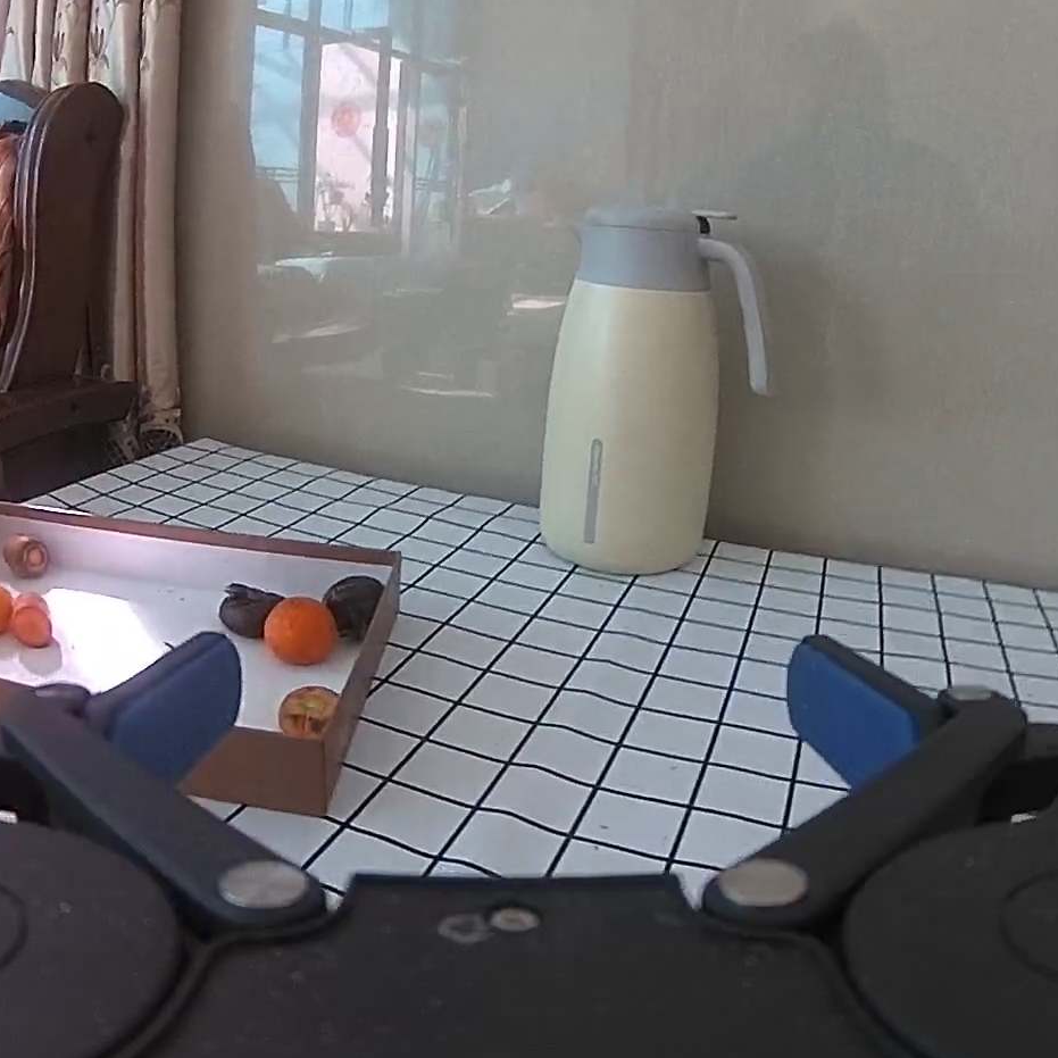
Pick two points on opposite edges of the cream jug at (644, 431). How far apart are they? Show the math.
Real size ≈ 26.9 cm
Edges: (614, 573), (691, 214)
Size in pixels = sqrt((691 - 614)^2 + (573 - 214)^2) = 367 px
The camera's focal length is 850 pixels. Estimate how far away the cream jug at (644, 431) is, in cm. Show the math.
Distance = focal length * real size / size in pixels = 850 * 26.9 / 367 = 62.3 cm
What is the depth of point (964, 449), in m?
0.638
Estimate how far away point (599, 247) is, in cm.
60.0
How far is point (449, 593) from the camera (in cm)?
59.1
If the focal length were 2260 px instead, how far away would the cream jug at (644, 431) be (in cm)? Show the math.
Distance = focal length * real size / size in pixels = 2260 * 26.9 / 367 = 165.7 cm
